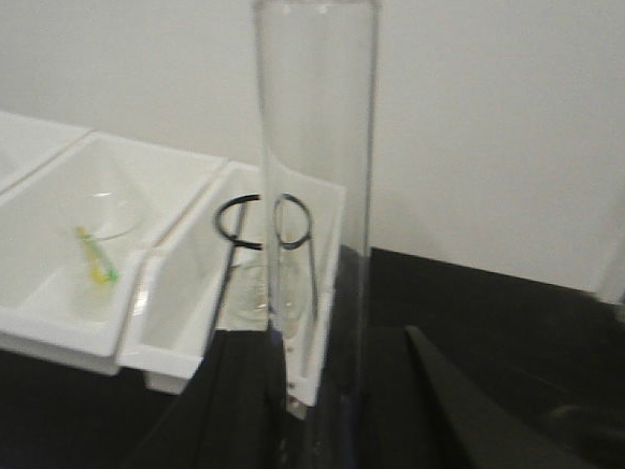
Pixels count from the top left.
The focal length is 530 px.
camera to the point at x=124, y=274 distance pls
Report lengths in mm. about 423 millimeters
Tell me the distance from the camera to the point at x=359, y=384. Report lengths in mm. about 92 millimeters
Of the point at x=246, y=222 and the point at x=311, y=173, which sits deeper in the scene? the point at x=246, y=222
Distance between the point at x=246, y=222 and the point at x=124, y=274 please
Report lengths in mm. about 119 millimeters
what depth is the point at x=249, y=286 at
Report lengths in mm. about 469 millimeters
